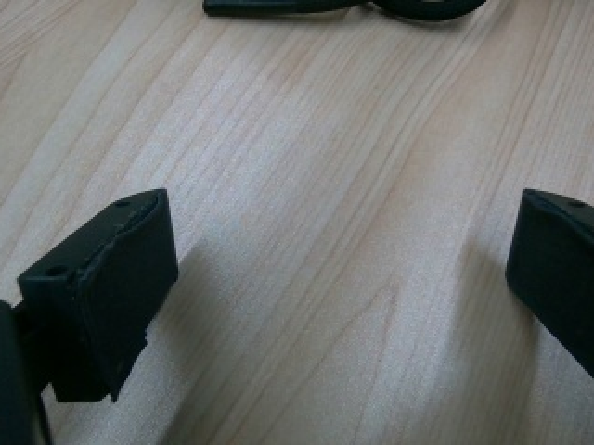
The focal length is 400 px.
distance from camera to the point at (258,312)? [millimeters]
Roughly 98 mm from the viewpoint.
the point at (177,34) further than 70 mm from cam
yes
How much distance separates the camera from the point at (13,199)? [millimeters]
Somewhere near 112 mm.
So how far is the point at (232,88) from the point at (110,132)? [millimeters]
Around 39 mm.
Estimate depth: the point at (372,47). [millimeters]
133 mm.
